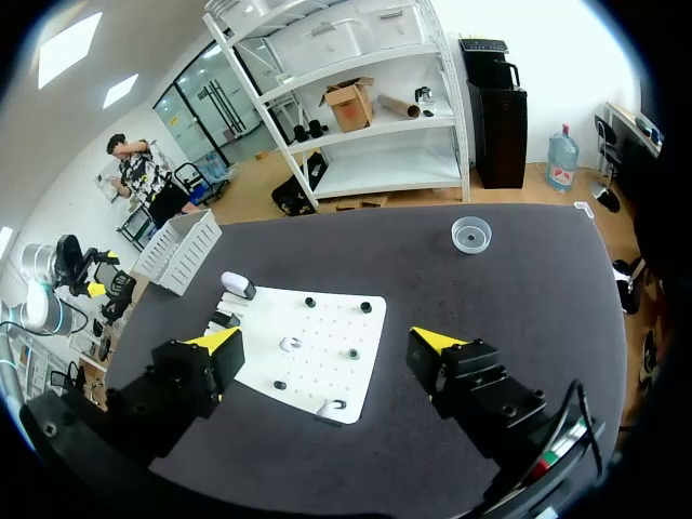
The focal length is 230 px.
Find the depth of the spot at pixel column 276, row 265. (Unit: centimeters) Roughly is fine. 41cm.
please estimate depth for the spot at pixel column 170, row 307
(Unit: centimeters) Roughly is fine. 46cm.
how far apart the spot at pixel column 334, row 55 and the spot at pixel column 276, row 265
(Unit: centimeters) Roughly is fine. 149cm.
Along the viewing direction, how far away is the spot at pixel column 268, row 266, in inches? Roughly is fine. 16in.
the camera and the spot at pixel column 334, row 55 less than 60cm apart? No.
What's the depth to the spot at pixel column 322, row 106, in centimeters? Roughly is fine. 152cm.
